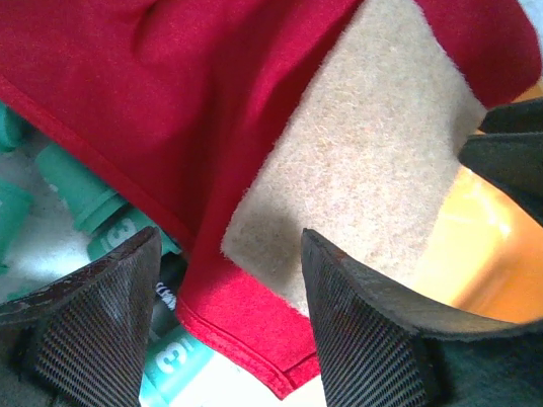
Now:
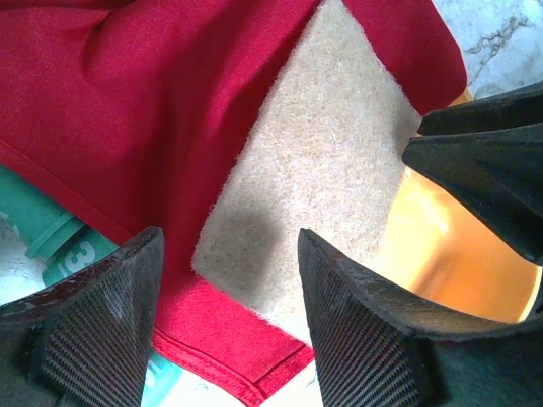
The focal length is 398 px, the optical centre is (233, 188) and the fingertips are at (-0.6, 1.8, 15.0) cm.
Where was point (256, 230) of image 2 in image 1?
[290, 217]
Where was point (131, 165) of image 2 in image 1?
[173, 146]
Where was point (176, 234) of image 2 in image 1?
[212, 215]
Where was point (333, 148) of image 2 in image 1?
[380, 137]
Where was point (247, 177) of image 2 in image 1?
[283, 163]
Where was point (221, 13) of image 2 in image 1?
out of view
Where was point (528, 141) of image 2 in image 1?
out of view
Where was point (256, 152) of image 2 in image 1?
[295, 138]
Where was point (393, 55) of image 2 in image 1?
[457, 40]
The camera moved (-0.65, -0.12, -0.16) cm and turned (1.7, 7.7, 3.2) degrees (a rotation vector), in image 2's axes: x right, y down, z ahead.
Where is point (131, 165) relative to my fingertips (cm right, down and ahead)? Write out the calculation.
Match in image 1: (173, 146)
Lens distortion: small
Without the rotation = (173, 146) rotated by (-1.7, -7.7, -3.2) degrees = (115, 162)
Disparity in x = 115 - 131 = -16 px
Pixels from centre = 115 - 233 = -118 px
Depth = (focal length · move right - pixels from centre · move ahead) / disparity = (398 · (-0.65) - (-118) · (-0.16)) / (-16) = (-258.7 - 18.88) / (-16) = -277.58 / (-16) = 17.3 cm
Right of the camera = (x - centre x) · depth / focal length = (131 - 233) · 17.3 / 398 = -4.4 cm
Down from the camera = (y - centre y) · depth / focal length = (165 - 188) · 17.3 / 398 = -1.0 cm
Offset = (right, down, depth) - fingertips = (-4.4, -1.0, 17.3) - (-0.6, 1.8, 15.0) = (-3.8, -2.8, 2.3) cm
Between the fingers? no
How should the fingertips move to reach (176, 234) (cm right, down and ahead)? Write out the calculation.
Match in image 1: (212, 215)
Lens distortion: small
Without the rotation = (212, 215) rotated by (-1.7, -7.7, -3.2) degrees = (159, 230)
Disparity in x = 159 - 176 = -17 px
Pixels from centre = 159 - 233 = -74 px
Depth = (focal length · move right - pixels from centre · move ahead) / disparity = (398 · (-0.65) - (-74) · (-0.16)) / (-17) = (-258.7 - 11.84) / (-17) = -270.54 / (-17) = 15.9 cm
Right of the camera = (x - centre x) · depth / focal length = (176 - 233) · 15.9 / 398 = -2.3 cm
Down from the camera = (y - centre y) · depth / focal length = (234 - 188) · 15.9 / 398 = 1.8 cm
Offset = (right, down, depth) - fingertips = (-2.3, 1.8, 15.9) - (-0.6, 1.8, 15.0) = (-1.7, 0.0, 0.9) cm
Between the fingers? maybe
